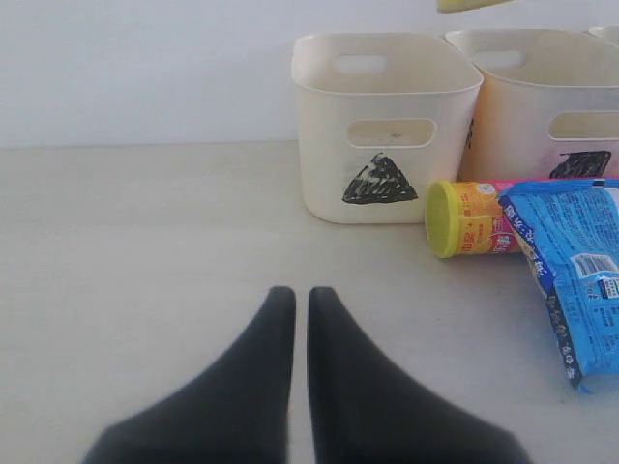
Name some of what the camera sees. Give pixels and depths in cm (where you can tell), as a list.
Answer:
- triangle bin (386, 88)
- beige table (145, 242): 47.0 cm

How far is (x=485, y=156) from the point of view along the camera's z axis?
493 mm

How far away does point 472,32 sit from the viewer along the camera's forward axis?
24.52 inches

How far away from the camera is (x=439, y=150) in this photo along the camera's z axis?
429 mm

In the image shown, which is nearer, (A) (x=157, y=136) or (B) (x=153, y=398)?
(B) (x=153, y=398)

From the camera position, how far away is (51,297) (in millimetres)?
404

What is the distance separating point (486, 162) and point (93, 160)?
18.86 inches

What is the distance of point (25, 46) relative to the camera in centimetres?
57.3

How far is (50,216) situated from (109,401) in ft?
0.872

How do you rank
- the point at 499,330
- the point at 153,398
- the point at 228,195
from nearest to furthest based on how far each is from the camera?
the point at 153,398 < the point at 499,330 < the point at 228,195

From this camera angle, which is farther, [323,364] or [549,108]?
[549,108]

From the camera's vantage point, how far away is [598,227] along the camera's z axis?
0.331m

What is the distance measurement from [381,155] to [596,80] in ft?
1.090

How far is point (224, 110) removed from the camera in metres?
0.641

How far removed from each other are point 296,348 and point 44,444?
269mm

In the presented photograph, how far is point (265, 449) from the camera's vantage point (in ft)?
0.168

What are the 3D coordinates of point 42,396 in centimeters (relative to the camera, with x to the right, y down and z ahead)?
(-17.8, 12.5, 32.2)

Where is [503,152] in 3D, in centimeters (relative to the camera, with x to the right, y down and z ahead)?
(19.4, -5.8, 47.5)
